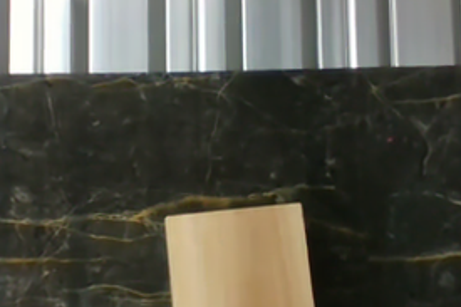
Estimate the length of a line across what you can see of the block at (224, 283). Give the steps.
Actual size ≈ 6.1 cm
Edge pixels: (169, 289), (311, 274)
Size in the image = √((311 − 169)² + (289 − 274)²) = 143 px
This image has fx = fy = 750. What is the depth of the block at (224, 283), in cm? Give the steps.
Depth = focal length × actual size ÷ size in the image = 750 × 6.1 ÷ 143 = 32.0 cm
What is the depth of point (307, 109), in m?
0.391
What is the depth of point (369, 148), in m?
0.390
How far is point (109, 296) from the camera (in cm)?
37.3
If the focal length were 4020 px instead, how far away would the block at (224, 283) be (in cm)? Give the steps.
Depth = focal length × actual size ÷ size in the image = 4020 × 6.1 ÷ 143 = 171.5 cm
